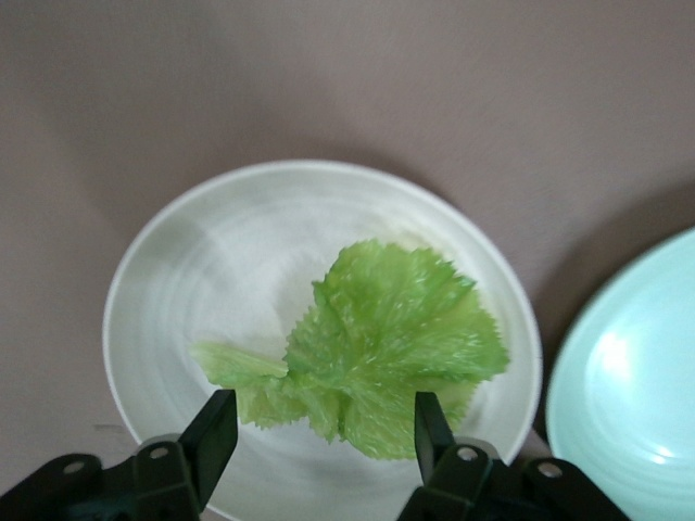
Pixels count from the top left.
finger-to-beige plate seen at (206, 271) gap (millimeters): 104
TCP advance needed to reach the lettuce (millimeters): 26
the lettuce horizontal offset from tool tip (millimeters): 23 right
